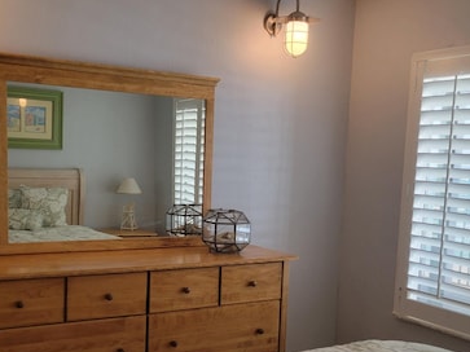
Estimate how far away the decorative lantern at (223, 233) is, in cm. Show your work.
Edges: (201, 230), (251, 230)
True size ≈ 25.6 cm
Apparent size = 251 − 201 = 50 px
Focal length ≈ 600 px
Depth = focal length × true size ÷ apparent size = 600 × 25.6 ÷ 50 = 307.2 cm
